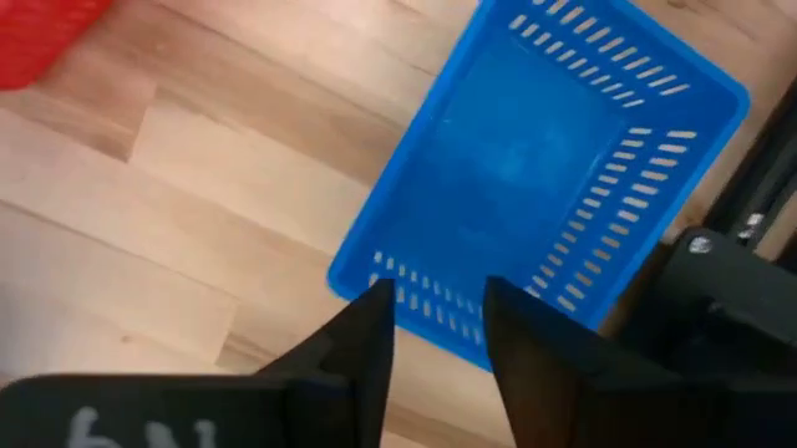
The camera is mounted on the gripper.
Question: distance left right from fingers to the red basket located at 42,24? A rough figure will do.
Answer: For the red basket located at 42,24: 157 mm left.

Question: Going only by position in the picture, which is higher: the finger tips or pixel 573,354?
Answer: In the picture, the finger tips appear higher than pixel 573,354.

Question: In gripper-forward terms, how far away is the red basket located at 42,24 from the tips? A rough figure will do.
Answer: Around 84 mm forward.

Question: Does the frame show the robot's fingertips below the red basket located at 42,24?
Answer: Yes.

